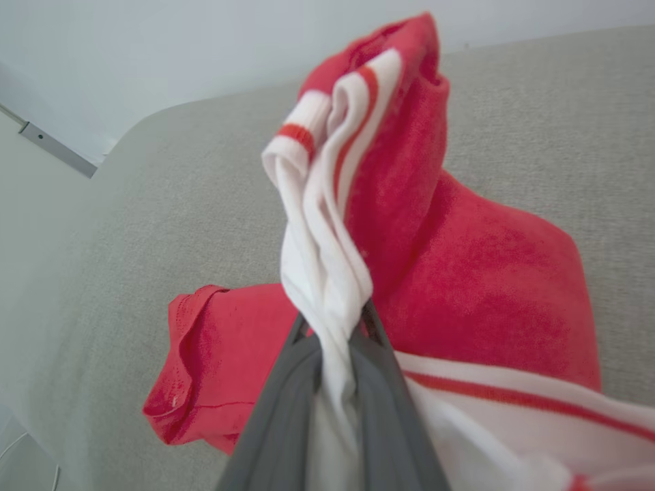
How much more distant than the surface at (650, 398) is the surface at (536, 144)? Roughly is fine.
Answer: About 79 millimetres.
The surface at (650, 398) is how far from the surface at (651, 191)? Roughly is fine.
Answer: I get 109 millimetres.
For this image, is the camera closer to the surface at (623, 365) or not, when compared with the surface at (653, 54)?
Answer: Yes.
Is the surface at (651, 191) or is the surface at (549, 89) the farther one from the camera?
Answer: The surface at (549, 89), it's more distant.
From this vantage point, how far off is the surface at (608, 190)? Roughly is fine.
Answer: Estimated at 180 millimetres.
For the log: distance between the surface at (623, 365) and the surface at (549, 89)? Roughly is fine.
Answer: About 191 millimetres apart.
